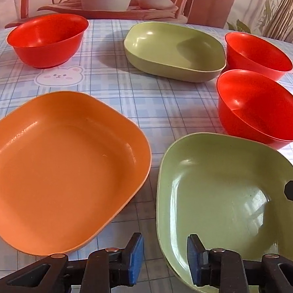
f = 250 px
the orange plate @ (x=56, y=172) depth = 213 mm
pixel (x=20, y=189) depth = 196 mm
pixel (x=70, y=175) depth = 213 mm
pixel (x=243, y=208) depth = 202 mm
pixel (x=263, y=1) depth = 555 mm
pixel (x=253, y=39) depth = 376 mm
